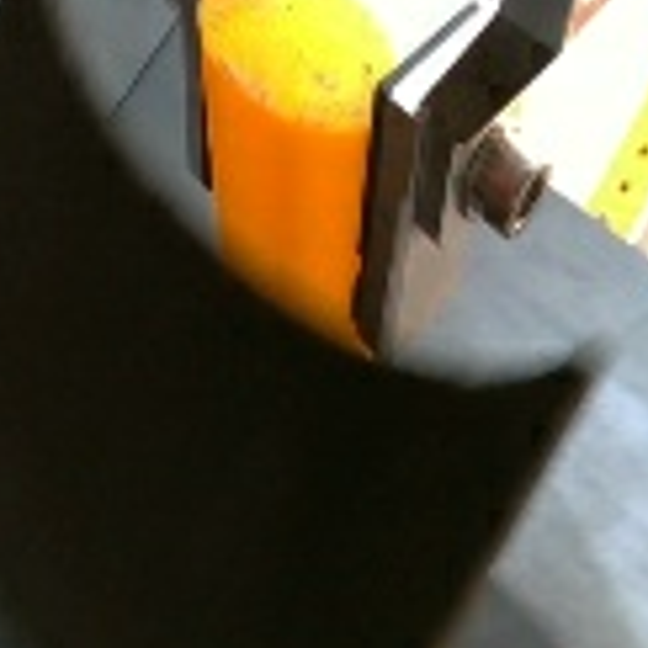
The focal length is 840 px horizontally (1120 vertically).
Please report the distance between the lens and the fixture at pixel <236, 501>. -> 11.6 centimeters
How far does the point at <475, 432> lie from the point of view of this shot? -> 10.2 centimeters
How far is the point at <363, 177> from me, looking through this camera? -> 11.9 centimeters
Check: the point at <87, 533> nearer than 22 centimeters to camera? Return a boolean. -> True
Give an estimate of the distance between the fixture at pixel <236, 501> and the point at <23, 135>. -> 6.8 centimeters
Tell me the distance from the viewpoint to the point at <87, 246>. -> 13.6 centimeters
